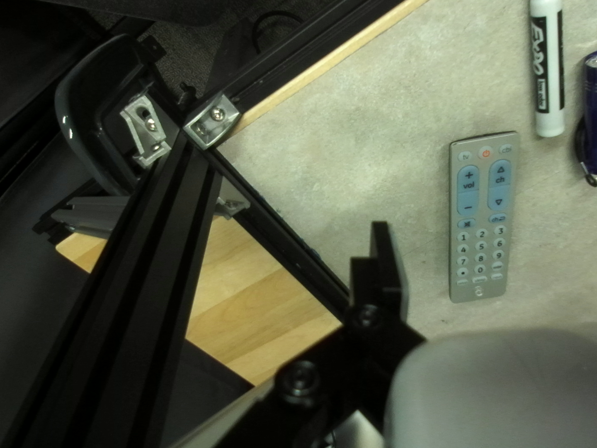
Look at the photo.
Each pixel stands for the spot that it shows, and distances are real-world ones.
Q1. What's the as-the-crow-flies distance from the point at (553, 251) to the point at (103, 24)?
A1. 106.2 centimeters.

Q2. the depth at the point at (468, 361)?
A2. 7.3 centimeters.

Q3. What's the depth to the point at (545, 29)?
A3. 25.4 centimeters.

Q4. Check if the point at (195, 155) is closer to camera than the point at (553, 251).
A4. Yes.

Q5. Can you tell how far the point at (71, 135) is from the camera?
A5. 27.7 centimeters.

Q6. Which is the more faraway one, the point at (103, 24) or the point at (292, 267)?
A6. The point at (103, 24).

